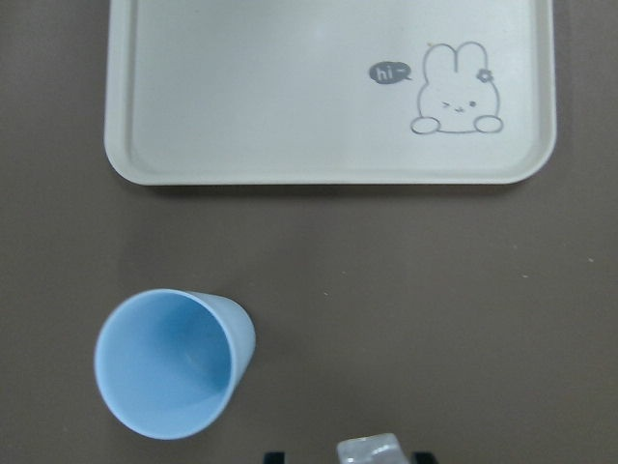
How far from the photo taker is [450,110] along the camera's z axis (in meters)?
0.303

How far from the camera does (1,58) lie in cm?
34.9

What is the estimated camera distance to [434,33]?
30.8cm

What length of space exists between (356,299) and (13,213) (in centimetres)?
26.7

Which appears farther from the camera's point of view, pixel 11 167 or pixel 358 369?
pixel 11 167

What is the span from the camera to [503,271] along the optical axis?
29.2 centimetres

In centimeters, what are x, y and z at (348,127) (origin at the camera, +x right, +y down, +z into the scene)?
(2.6, -7.2, 31.1)

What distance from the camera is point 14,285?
0.334m

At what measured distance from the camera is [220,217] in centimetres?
31.8

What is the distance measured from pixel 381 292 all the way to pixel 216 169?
0.145 meters

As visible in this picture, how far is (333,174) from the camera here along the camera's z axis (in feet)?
1.014

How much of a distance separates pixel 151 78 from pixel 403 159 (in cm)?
19.4

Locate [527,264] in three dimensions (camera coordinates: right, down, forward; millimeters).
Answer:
(142, 22, 291)

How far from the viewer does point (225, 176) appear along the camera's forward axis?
318 mm

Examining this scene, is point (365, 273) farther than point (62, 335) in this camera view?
No

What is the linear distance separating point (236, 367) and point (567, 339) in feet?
0.687

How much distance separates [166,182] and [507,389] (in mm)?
268

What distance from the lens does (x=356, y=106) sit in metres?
0.311

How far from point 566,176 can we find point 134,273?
30.4cm

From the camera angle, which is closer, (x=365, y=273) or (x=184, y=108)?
(x=365, y=273)

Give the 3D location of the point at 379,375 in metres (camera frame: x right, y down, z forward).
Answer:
(0.046, 0.096, 0.297)
